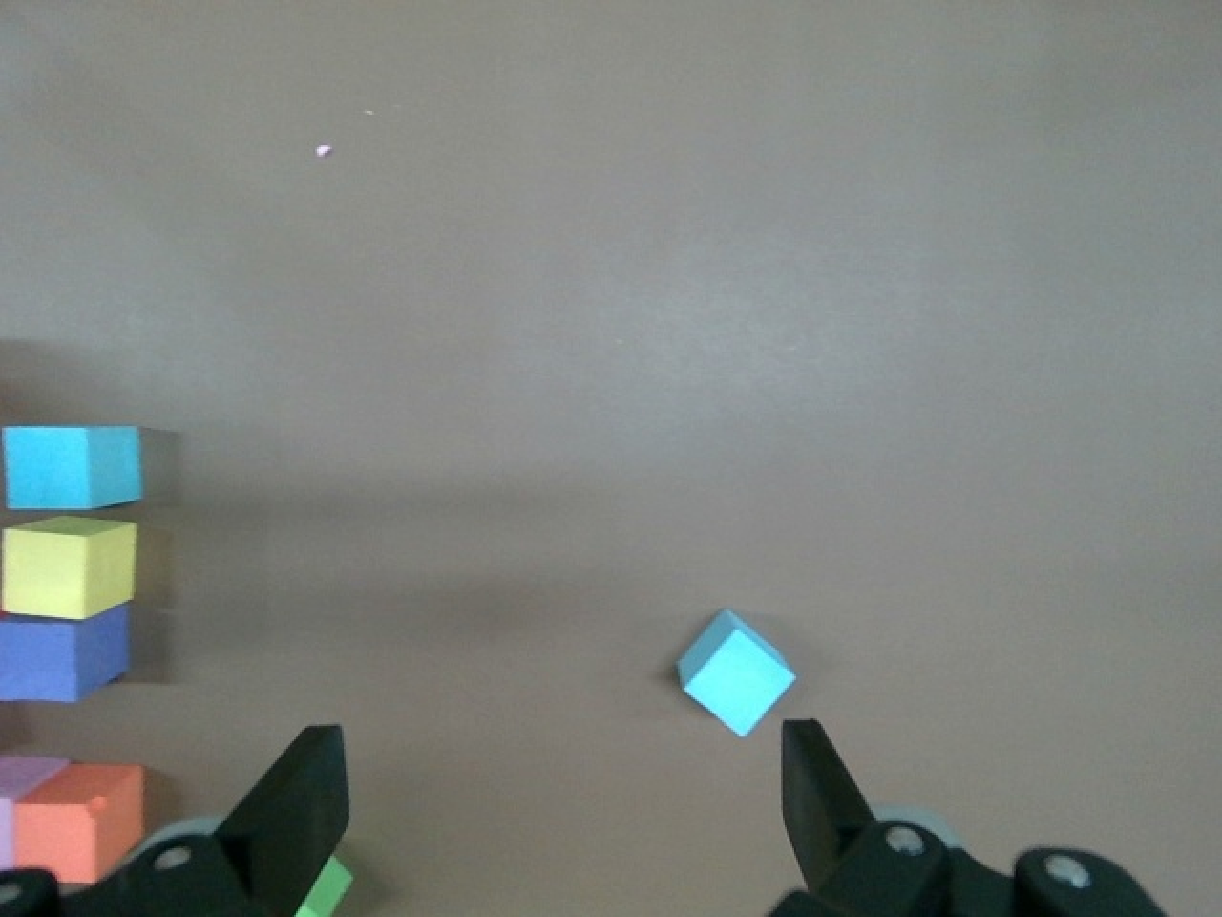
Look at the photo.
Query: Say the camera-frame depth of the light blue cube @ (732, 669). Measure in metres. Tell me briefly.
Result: Roughly 0.548 metres.
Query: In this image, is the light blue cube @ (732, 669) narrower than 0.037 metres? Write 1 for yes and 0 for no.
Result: 0
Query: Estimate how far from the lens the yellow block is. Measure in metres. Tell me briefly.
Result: About 0.532 metres from the camera.
